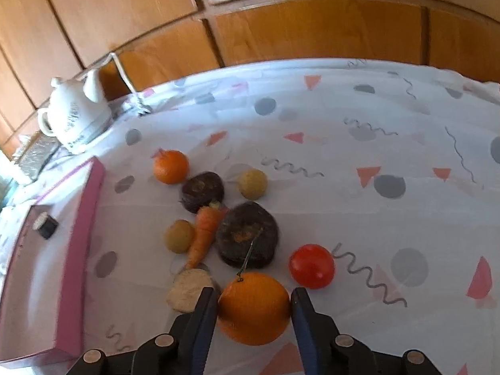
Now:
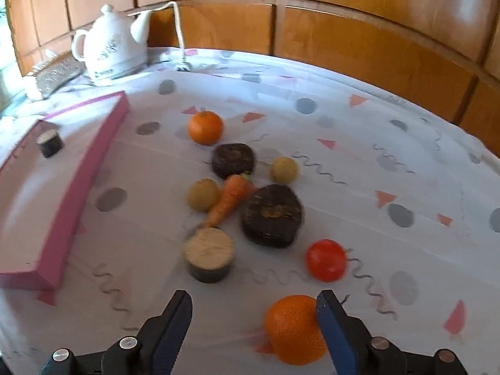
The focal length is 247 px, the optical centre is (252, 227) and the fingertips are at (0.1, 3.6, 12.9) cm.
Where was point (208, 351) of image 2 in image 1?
out of view
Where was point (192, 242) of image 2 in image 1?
[173, 289]
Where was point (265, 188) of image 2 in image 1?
[230, 213]
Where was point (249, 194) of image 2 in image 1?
[220, 222]
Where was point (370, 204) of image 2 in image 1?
[353, 186]
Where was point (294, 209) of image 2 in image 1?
[265, 224]
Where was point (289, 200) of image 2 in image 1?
[257, 217]
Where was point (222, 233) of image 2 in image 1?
[199, 272]
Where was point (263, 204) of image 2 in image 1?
[231, 229]
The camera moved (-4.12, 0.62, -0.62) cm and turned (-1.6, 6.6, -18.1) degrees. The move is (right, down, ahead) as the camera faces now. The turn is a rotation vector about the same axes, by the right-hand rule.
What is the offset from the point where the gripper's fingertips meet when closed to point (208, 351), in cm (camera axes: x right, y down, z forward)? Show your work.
In image 1: out of view, so can't triangulate
Estimated depth ~ 13.5 cm
Right of the camera ~ -2.7 cm
Down from the camera ~ 7.5 cm
From the fingertips = (right, down, depth) - fingertips = (-2.7, 7.5, 13.5) - (0.1, 3.6, 12.9) = (-2.8, 3.9, 0.6) cm
Is that point where the fingertips would close? no
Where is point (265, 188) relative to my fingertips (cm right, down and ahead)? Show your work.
In image 1: (230, 213)
Lens distortion: small
With the camera's turn undone = (230, 213) rotated by (1.6, -6.6, 18.1) degrees = (208, 195)
Disparity in x = 208 - 265 = -57 px
Pixels from centre = 208 - 252 = -44 px
Depth = (focal length * move right - pixels from centre * move ahead) / disparity = (247 * (-4.12) - (-44) * (-0.62)) / (-57) = (-1017.64 - 27.28) / (-57) = -1044.92 / (-57) = 18.3 cm
Right of the camera = (x - centre x) * depth / focal length = (265 - 252) * 18.3 / 247 = 1.0 cm
Down from the camera = (y - centre y) * depth / focal length = (188 - 227) * 18.3 / 247 = -2.9 cm
From the fingertips = (right, down, depth) - fingertips = (1.0, -2.9, 18.3) - (0.1, 3.6, 12.9) = (0.9, -6.5, 5.4) cm
Is that point where the fingertips would close? no
